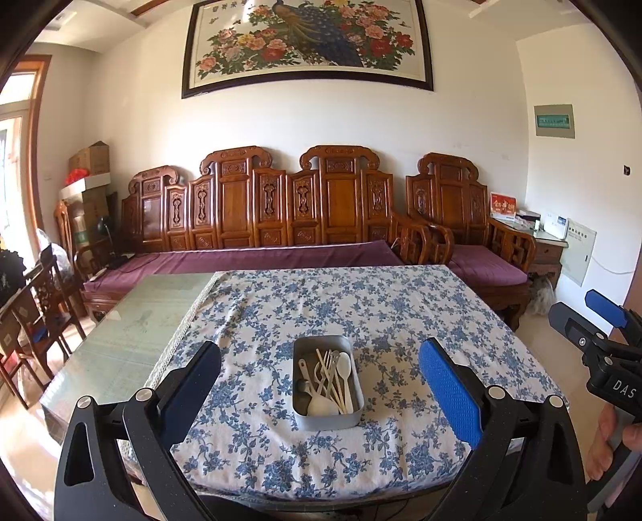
Input: How far is the spot at 229,112 away from the spot at 180,175 in meters? Leave out the unit.
Output: 0.58
Input: How far is the spot at 295,168 away from the spot at 217,142 in meters? Leave out the unit.
Output: 0.60
Input: How far is the spot at 167,194 away from the spot at 386,331 in meters? Leave out the unit.
Output: 1.75
